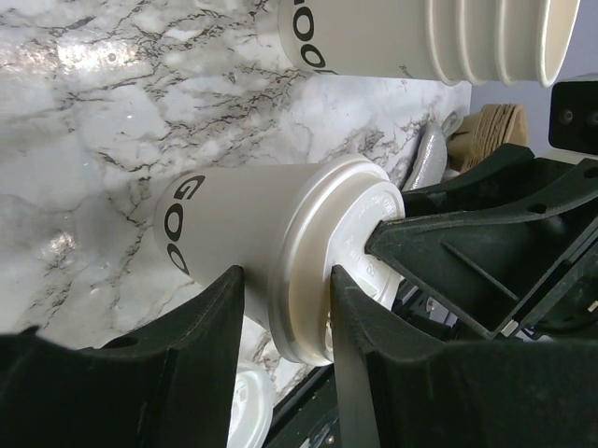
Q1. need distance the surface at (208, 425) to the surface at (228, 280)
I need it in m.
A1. 0.047 meters

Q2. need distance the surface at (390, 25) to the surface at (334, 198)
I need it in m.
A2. 0.108 meters

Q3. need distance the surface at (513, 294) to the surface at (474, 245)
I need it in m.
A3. 0.032 meters

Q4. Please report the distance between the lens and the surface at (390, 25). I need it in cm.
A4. 18.6 centimeters

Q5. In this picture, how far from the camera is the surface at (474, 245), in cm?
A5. 17.3 centimeters

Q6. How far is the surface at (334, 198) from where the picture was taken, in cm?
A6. 14.1 centimeters

